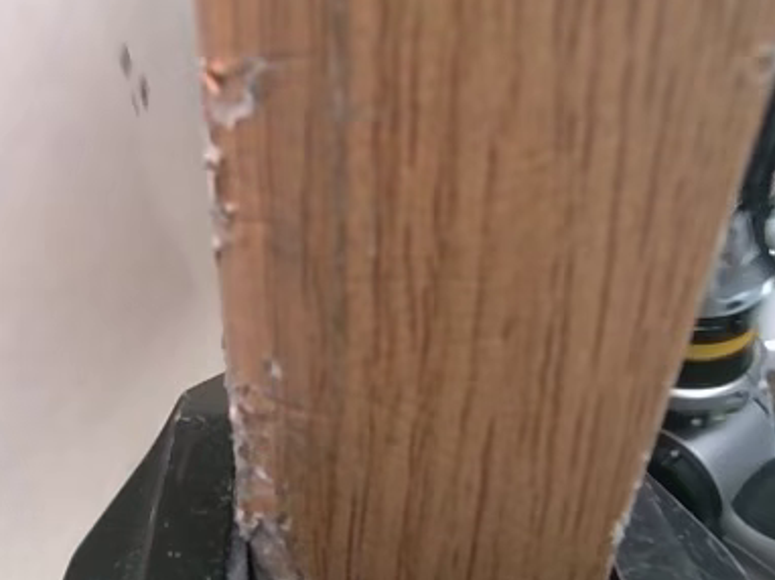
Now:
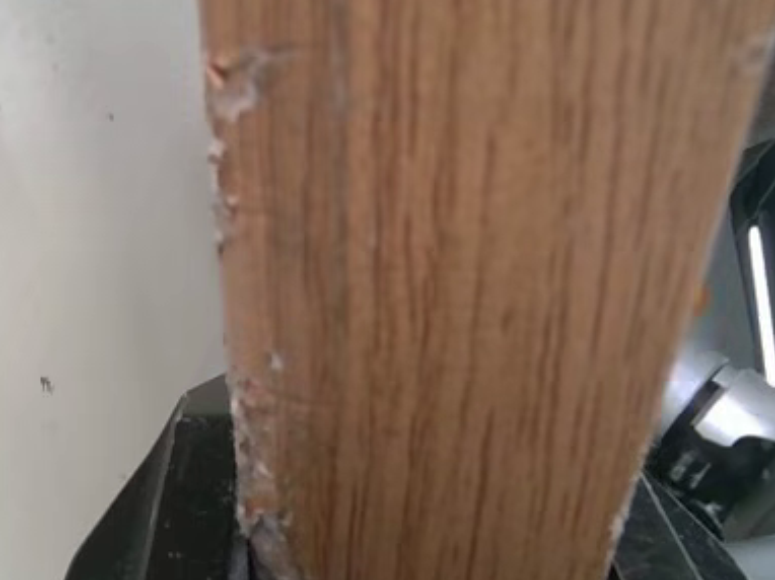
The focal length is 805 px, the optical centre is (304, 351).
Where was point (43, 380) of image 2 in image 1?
hidden
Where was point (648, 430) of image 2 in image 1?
on the gripper
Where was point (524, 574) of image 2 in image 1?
on the gripper
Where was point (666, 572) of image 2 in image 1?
on the gripper
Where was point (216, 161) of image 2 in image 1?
on the gripper
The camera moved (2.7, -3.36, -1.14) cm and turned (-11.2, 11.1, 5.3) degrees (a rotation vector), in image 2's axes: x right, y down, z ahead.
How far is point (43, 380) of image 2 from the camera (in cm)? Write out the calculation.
Match in image 1: hidden, so can't triangulate
Depth by eye ≈ 23.1 cm
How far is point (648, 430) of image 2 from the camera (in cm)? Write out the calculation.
Match in image 1: it moves with the camera, so can't triangulate
Depth by eye ≈ 5.8 cm
